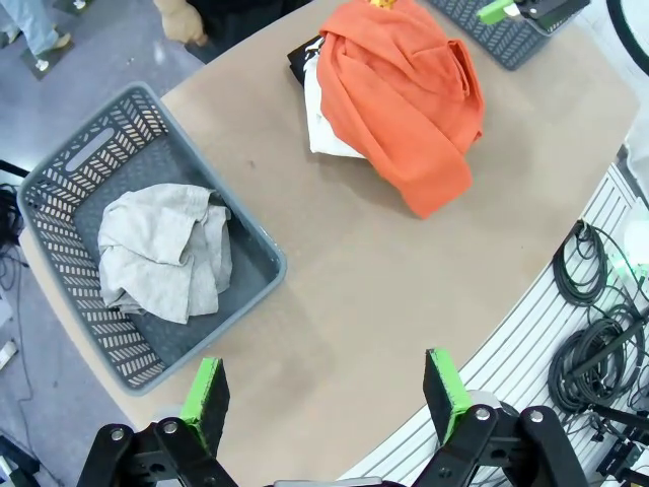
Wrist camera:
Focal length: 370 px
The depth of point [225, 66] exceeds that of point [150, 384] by 198 millimetres.
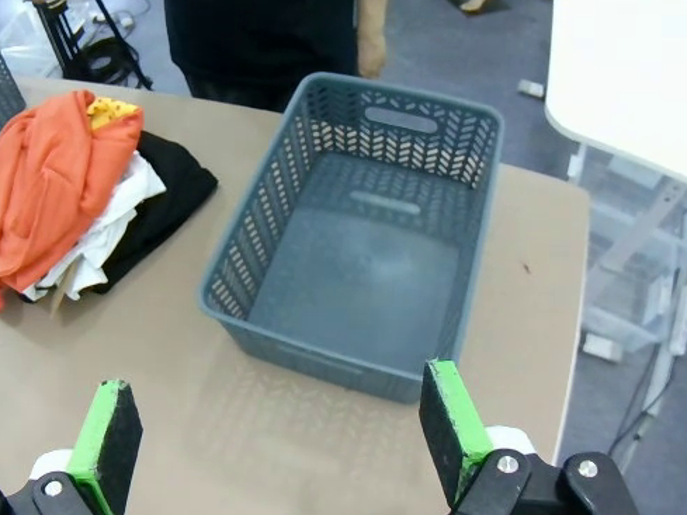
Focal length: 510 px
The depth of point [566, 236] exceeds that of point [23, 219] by 106 millimetres.
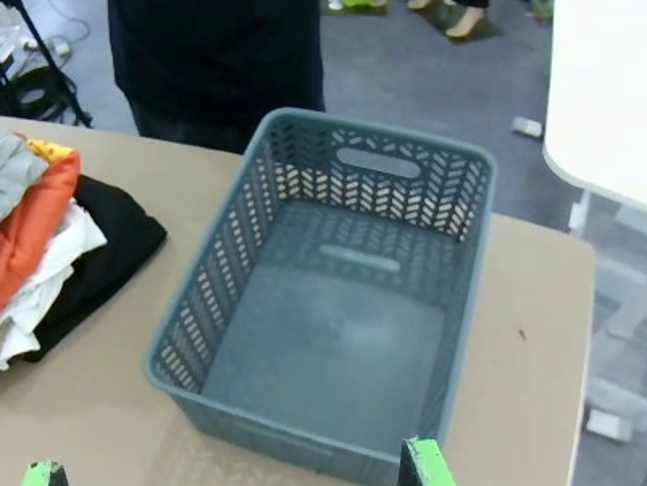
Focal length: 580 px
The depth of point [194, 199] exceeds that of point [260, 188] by 95 millimetres.
